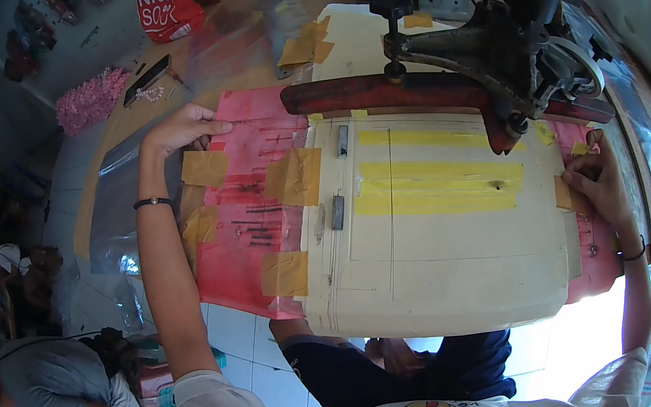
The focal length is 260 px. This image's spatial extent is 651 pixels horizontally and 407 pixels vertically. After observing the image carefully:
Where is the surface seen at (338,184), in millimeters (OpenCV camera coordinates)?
(15, -21, 286)

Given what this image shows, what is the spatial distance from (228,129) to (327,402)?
0.549 m

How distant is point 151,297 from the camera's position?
24.2 centimetres

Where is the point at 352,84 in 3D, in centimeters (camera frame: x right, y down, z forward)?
(2.8, -12.7, 25.4)

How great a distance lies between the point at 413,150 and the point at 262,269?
0.217 metres

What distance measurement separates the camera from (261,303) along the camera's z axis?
26.1 centimetres

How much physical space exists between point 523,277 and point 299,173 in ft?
0.920

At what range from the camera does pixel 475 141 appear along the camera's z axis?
270mm

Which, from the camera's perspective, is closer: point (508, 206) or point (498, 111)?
point (498, 111)

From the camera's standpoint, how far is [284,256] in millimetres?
269

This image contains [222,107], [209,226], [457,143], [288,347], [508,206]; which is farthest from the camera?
[288,347]

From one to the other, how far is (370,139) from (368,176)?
48mm

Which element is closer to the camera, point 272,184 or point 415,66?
point 415,66

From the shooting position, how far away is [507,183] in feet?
0.804

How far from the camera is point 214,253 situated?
29.4 centimetres

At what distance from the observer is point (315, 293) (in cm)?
25.5

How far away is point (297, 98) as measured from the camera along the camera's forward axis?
0.888ft

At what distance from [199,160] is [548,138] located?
48.7cm

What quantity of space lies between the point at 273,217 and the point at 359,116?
0.162 m

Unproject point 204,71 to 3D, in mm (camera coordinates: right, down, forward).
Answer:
(-236, -254, 411)

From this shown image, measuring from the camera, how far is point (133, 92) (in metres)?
0.473

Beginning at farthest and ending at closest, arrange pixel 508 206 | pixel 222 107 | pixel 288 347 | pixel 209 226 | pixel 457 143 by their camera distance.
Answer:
1. pixel 288 347
2. pixel 222 107
3. pixel 209 226
4. pixel 457 143
5. pixel 508 206
